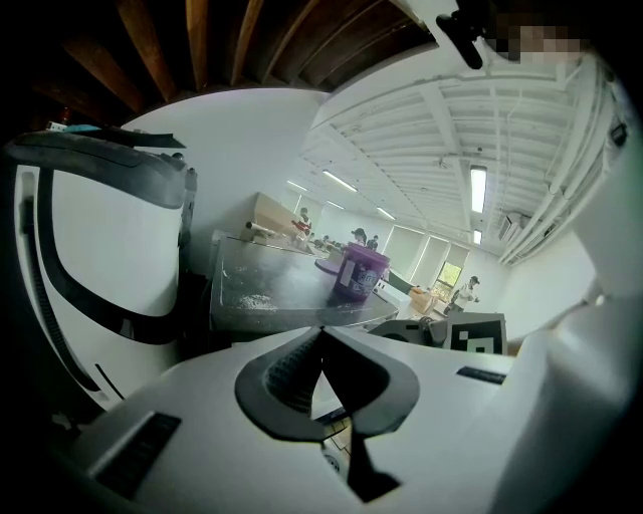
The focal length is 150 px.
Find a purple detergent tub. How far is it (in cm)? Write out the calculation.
Position in the image: (359, 271)
Endpoints: (341, 266), (377, 281)
Size in the image = √((377 − 341)² + (281 − 266)²) = 39 px
Physical size ≈ 12.9 cm
Distance = focal length × physical size / size in the image = 150 × 12.9 / 39 = 49.6 cm
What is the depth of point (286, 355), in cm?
7.2
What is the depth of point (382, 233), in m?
5.26
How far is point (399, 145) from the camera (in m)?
1.91
